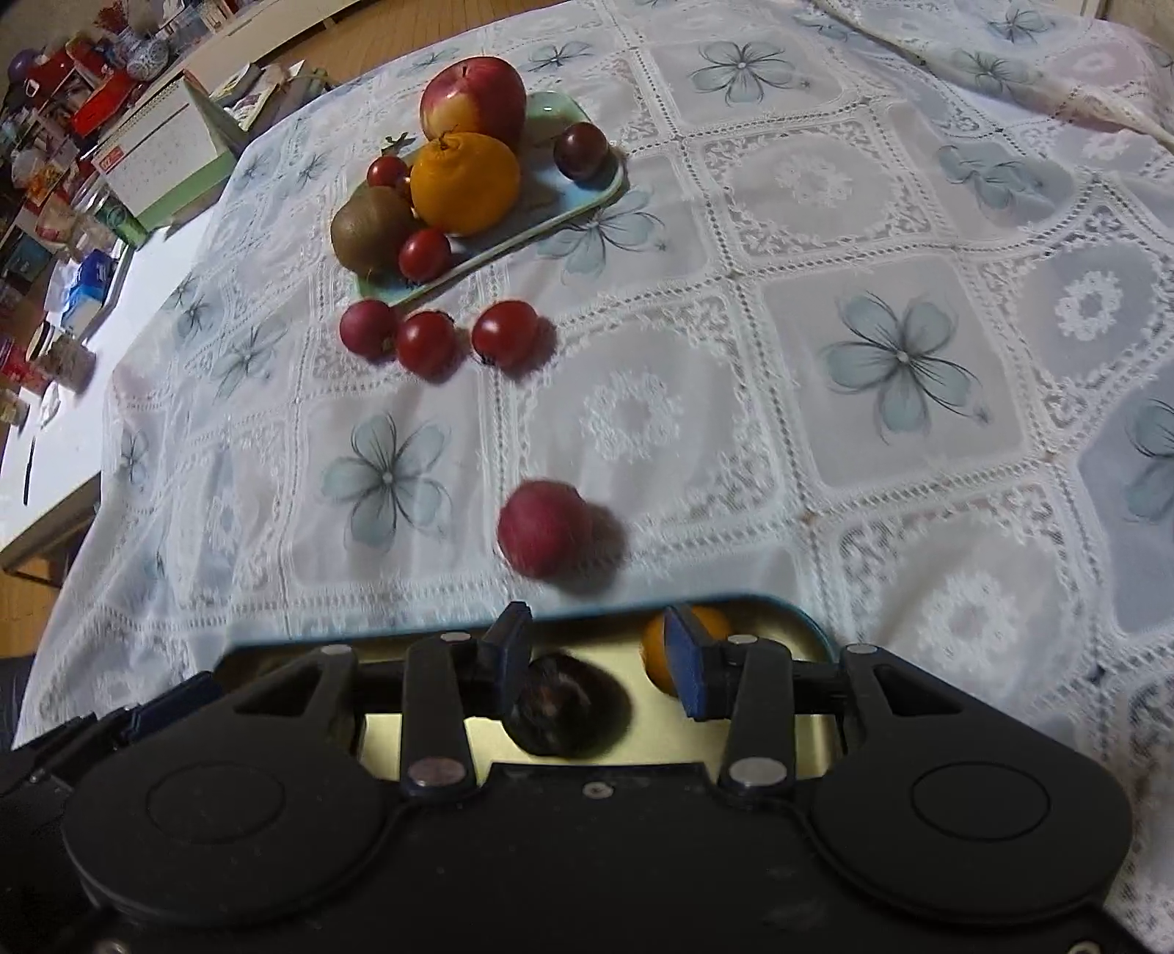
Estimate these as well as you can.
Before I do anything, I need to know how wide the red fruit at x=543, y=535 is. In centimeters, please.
Around 4.0 cm, I'd say.
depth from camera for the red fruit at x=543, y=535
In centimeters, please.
It's 21.5 cm away.
